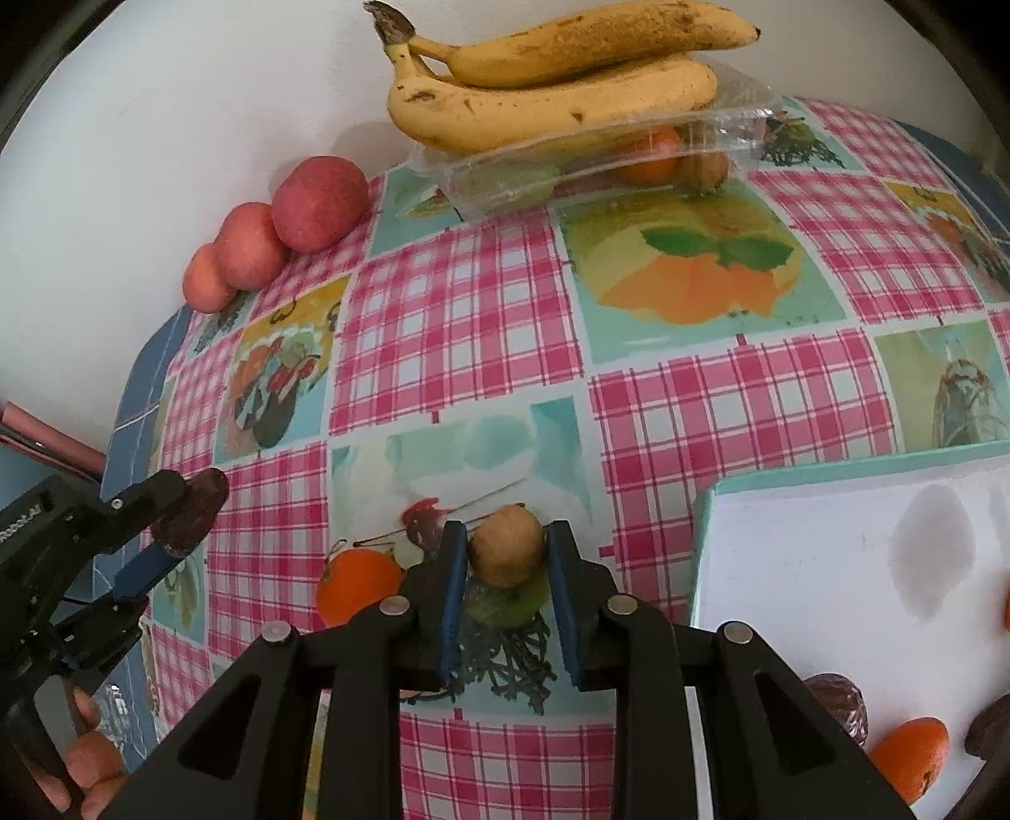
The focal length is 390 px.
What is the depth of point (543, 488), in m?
0.137
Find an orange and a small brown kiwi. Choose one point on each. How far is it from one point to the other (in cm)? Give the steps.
Orange: at (359, 576), depth ≈ 12.1 cm
Small brown kiwi: at (506, 547), depth ≈ 11.2 cm
Difference across the image ≈ 5.3 cm
Depth difference = 12.1 − 11.2 = 0.9 cm
Total distance = √(difference across the image² + depth difference²) = √(5.3² + 0.9²) = 5.4 cm
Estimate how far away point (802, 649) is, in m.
0.085
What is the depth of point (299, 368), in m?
0.207
